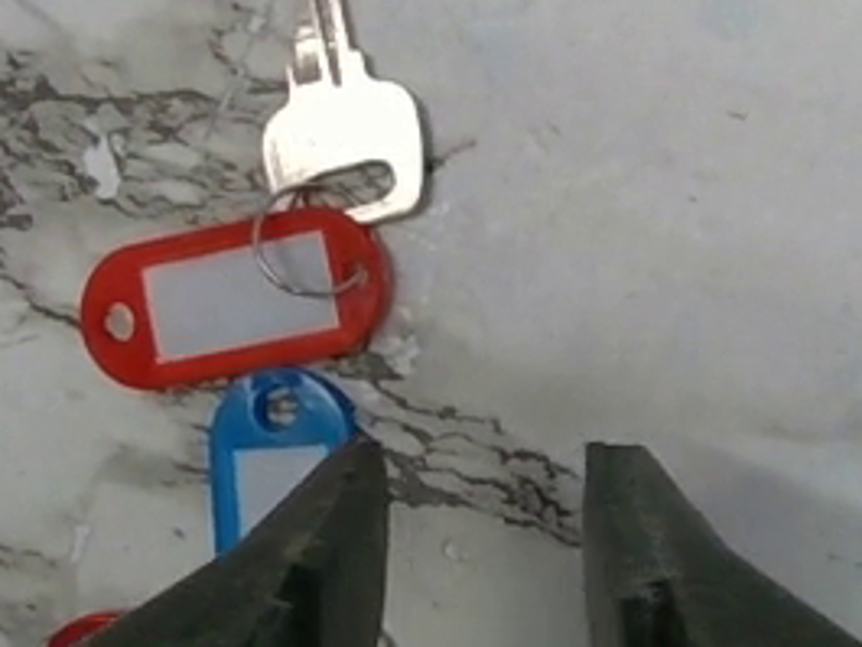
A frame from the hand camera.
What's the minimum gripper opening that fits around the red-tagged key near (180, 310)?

2.2 centimeters

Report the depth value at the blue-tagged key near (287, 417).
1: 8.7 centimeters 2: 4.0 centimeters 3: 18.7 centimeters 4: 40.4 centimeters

3: 18.7 centimeters

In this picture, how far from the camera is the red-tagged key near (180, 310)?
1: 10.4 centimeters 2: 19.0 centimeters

2: 19.0 centimeters

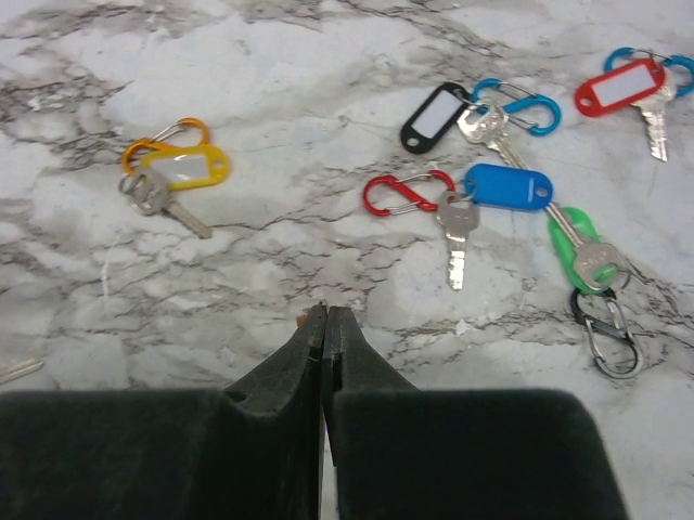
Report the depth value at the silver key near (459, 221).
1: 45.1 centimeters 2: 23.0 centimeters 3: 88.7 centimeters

2: 23.0 centimeters

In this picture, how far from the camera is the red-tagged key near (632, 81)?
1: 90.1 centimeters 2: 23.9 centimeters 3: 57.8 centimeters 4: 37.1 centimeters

2: 23.9 centimeters

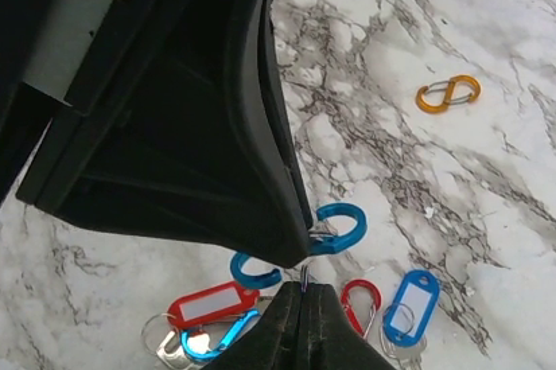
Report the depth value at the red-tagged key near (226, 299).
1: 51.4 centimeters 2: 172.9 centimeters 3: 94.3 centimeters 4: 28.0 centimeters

4: 28.0 centimeters

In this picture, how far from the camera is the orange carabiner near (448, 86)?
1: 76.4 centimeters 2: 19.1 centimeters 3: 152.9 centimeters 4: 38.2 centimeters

4: 38.2 centimeters

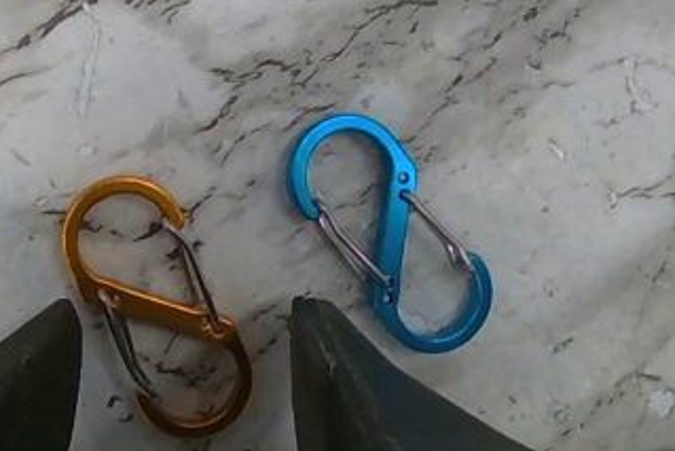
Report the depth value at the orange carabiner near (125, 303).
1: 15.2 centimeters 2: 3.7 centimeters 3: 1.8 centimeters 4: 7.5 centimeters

1: 15.2 centimeters

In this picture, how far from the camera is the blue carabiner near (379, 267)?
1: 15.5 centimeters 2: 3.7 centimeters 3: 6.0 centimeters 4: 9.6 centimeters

1: 15.5 centimeters

